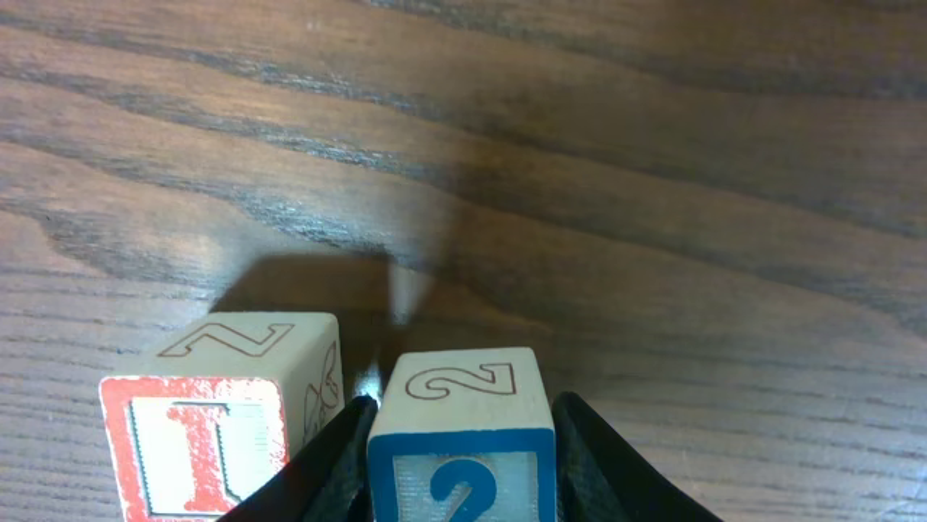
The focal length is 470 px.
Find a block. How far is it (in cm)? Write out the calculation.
Position in the image: (461, 444)
Edge pixels: (371, 435), (554, 435)
Apparent span = 554 - 371 = 183 px
Actual span ≈ 2.9 cm
Depth = focal length × actual span / apparent span = 470 × 2.9 / 183 = 7.4 cm
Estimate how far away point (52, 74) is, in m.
0.092
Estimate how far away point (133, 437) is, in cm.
7.7
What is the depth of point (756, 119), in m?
0.089
